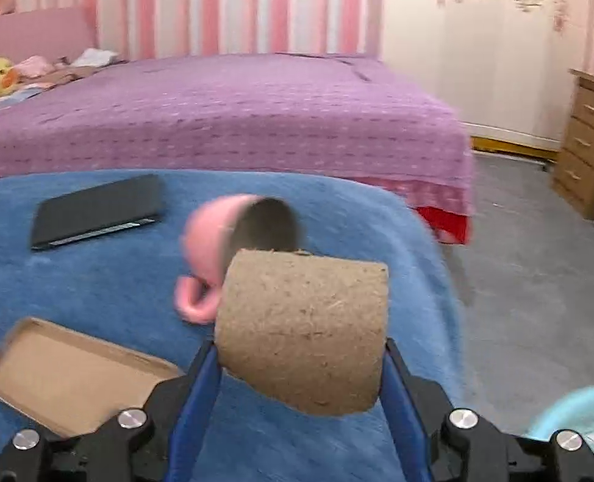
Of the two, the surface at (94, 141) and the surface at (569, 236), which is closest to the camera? The surface at (94, 141)
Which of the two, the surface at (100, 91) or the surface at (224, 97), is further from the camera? The surface at (100, 91)
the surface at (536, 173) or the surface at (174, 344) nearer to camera The surface at (174, 344)
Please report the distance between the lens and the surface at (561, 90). 2.03 m
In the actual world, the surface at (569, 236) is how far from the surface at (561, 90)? 1.38 m
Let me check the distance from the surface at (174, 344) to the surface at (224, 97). 0.92 m
